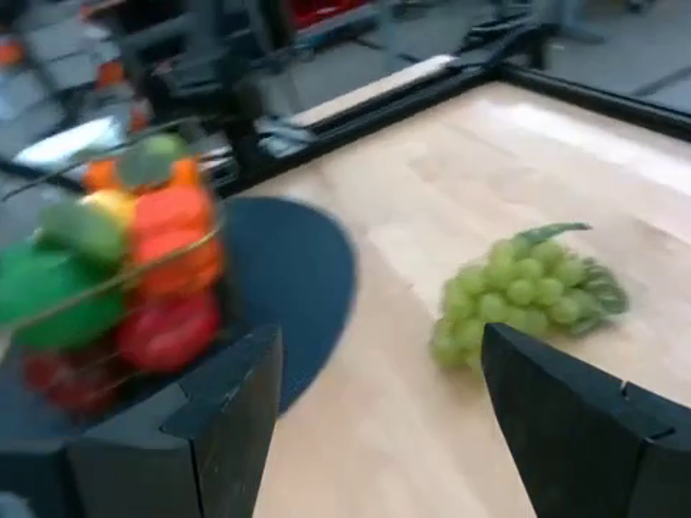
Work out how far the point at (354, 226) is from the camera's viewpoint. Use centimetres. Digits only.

47.4

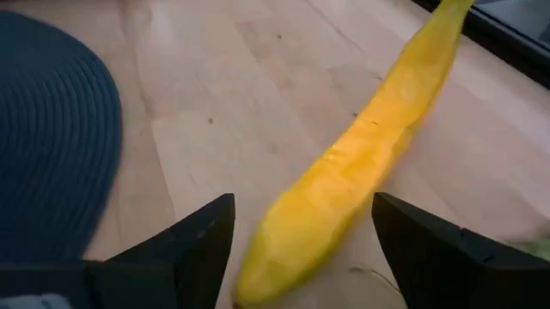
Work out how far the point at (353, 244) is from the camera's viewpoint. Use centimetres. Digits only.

13.8

